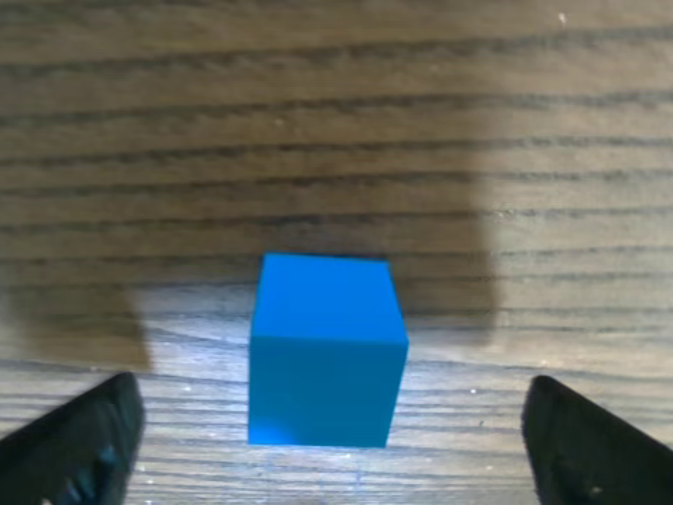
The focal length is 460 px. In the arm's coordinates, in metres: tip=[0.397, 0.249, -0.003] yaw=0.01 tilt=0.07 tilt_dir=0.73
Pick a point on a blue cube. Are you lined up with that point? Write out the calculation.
Blue cube: pixel (327, 349)
Where the gripper would land: (333, 398)
Gap right in the picture ~ -0.003 m
Gap up in the picture ~ 0.023 m
Picture right, in the arm's axes = (cos(yaw), sin(yaw)) = (cos(0.01), sin(0.01)) = (1.000, 0.010)
Picture up, in the arm's axes = (-sin(yaw), cos(yaw)) = (-0.010, 1.000)
Move = gap right * picture right + gap up * picture up = -0.003 * (1.000, 0.010) + 0.023 * (-0.010, 1.000) = (-0.003, 0.023) m
Goal = tip + move = (0.397, 0.249) + (-0.003, 0.023) = (0.394, 0.272) m
Distance to move = sqrt((-0.003)**2 + 0.023**2) = 0.023 m
Lined up (within 0.02 m)? 0.023 >= 0.02, so no
